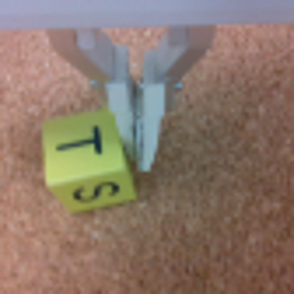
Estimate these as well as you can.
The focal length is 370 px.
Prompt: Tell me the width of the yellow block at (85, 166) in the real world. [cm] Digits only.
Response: 3.2

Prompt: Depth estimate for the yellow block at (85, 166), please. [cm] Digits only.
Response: 16.0

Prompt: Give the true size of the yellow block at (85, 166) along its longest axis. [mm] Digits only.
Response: 46

